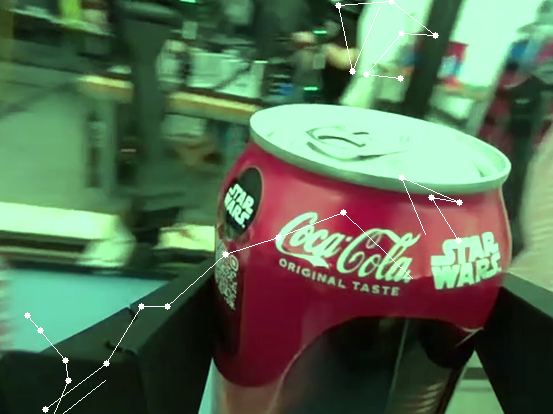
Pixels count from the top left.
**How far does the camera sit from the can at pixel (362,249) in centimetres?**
7 cm, roughly.

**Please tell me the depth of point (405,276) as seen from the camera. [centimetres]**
Close to 7 cm.

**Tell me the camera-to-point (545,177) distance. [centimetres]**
The depth is 222 cm.

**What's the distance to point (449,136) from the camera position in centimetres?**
9 cm from the camera.

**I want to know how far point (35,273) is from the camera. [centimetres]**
About 60 cm from the camera.

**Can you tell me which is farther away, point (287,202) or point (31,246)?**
Point (31,246) is further.

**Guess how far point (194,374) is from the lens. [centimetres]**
Approximately 8 cm.

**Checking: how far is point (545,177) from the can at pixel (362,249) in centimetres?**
271 cm

